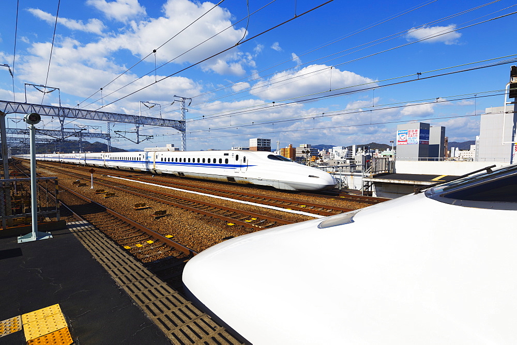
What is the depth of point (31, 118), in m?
5.05
